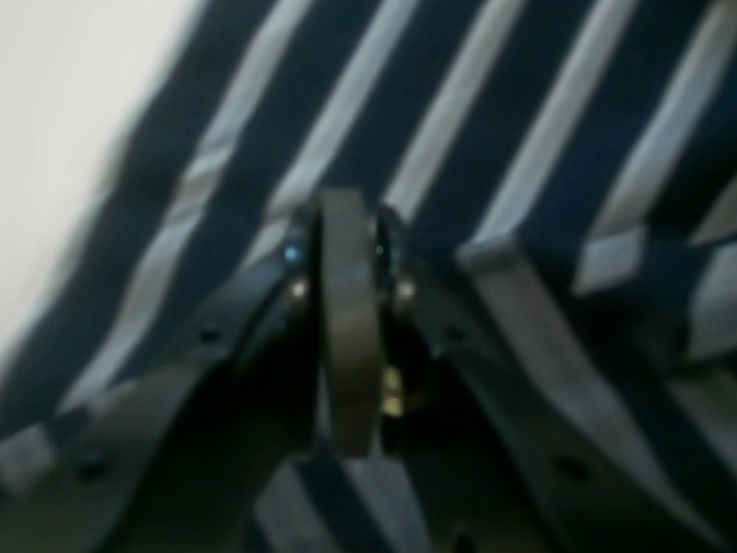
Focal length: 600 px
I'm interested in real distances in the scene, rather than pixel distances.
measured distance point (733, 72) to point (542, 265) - 2.6 inches
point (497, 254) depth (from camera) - 5.9 inches
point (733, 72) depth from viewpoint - 5.8 inches
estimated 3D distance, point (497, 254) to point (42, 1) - 5.7 inches
